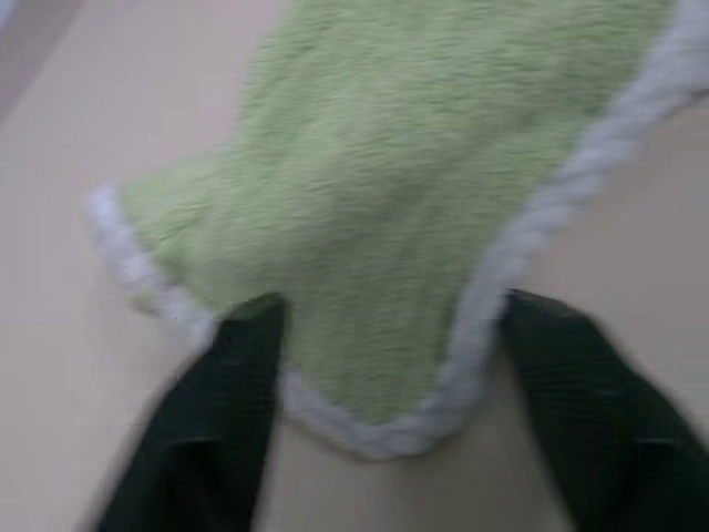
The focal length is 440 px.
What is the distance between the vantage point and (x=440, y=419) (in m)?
0.089

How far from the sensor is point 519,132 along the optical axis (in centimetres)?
9.4

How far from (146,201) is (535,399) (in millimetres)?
117

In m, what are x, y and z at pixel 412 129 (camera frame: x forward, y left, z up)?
(0.095, -0.013, 0.030)

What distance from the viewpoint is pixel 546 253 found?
90mm

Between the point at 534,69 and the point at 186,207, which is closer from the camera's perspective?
the point at 534,69

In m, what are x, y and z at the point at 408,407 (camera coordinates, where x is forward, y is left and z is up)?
(0.092, -0.011, -0.029)

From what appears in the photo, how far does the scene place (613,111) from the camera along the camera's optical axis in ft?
0.300

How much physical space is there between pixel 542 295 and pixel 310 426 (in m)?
0.058

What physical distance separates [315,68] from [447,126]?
5.1cm

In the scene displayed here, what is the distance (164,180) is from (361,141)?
6.8cm

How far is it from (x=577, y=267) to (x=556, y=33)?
0.157 ft

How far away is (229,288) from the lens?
4.62 inches

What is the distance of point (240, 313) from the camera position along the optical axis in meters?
0.087

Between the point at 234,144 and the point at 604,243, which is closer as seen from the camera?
the point at 604,243

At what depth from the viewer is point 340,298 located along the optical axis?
0.336 feet

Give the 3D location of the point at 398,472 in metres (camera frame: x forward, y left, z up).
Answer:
(0.089, -0.009, -0.042)

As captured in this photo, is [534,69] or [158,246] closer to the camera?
[534,69]

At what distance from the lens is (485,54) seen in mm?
94

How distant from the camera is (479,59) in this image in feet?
0.309

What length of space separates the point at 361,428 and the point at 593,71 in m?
0.089
